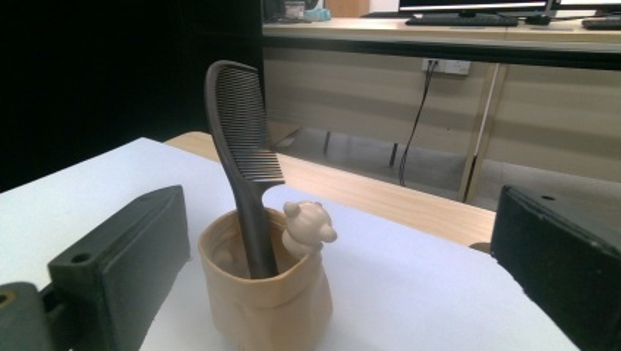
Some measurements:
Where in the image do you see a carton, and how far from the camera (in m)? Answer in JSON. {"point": null, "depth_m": null}
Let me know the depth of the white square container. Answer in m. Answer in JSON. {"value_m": null}
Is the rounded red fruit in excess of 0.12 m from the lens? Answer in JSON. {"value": null}
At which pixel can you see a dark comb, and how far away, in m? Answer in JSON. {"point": [242, 146], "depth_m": 0.233}
